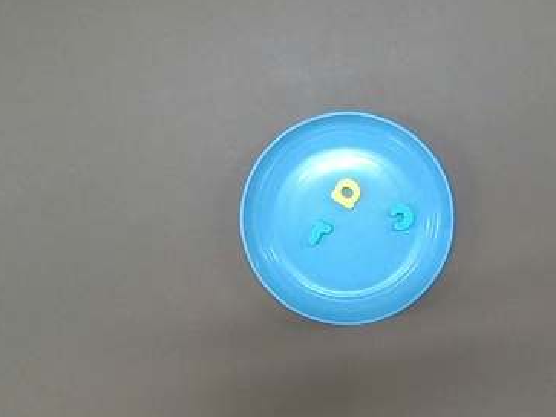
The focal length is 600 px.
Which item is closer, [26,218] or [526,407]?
[526,407]

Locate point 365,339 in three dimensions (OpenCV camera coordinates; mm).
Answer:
(86, 129, 576)

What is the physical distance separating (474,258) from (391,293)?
0.088m

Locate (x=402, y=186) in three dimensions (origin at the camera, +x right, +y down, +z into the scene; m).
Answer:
(0.117, -0.021, 0.557)

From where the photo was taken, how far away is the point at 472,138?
556 millimetres

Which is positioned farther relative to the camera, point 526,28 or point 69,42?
point 69,42

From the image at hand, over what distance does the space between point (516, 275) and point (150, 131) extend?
380 millimetres

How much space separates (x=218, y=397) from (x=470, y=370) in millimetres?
254

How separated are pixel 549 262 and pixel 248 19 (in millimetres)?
368

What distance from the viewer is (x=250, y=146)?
0.577m

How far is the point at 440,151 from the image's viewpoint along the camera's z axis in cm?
55.9

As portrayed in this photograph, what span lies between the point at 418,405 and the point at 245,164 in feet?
0.960

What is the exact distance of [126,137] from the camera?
58.7 cm

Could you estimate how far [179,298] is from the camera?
592 millimetres

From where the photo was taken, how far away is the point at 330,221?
1.855ft

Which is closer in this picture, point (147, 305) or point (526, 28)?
point (526, 28)

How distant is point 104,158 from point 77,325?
0.557ft

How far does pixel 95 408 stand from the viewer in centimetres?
60.7

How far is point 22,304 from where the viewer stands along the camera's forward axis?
60.8 cm

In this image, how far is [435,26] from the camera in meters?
0.553

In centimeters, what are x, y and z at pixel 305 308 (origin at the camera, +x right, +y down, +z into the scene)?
(2.6, 9.5, 55.9)
